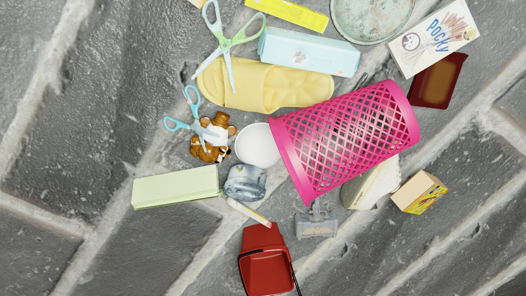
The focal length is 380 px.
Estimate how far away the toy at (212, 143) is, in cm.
76.3
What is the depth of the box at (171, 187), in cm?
81.0
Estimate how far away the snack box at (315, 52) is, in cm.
68.0
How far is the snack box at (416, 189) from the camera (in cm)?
84.0
